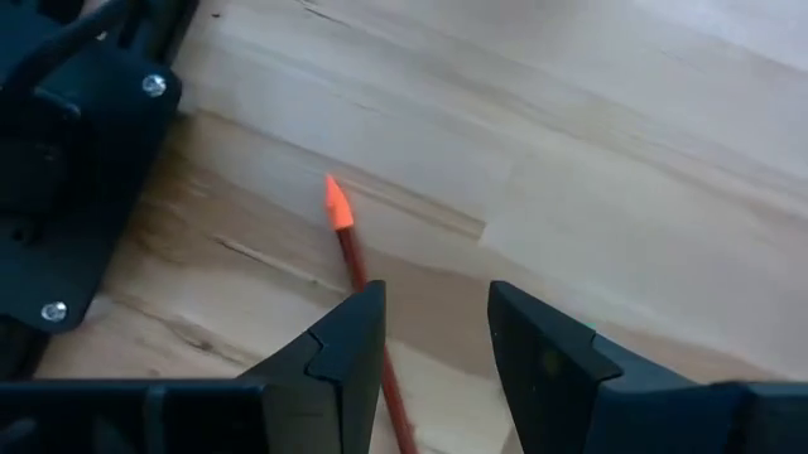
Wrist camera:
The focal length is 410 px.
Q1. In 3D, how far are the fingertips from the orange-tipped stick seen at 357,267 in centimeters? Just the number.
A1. 8.7

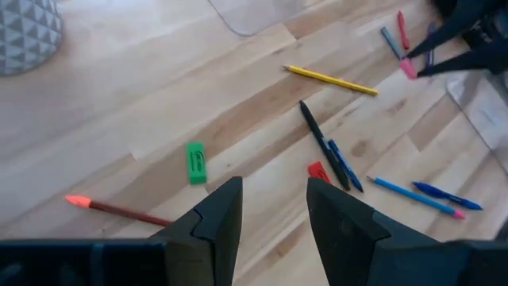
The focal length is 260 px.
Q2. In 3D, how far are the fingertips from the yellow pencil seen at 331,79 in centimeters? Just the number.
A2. 33.2

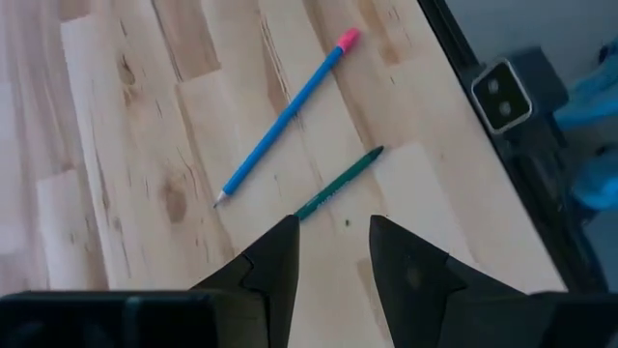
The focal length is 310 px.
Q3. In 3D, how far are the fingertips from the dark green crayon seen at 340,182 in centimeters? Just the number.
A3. 13.1

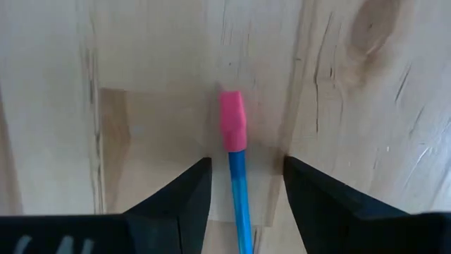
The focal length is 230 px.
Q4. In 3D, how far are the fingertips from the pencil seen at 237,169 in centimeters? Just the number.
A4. 0.9

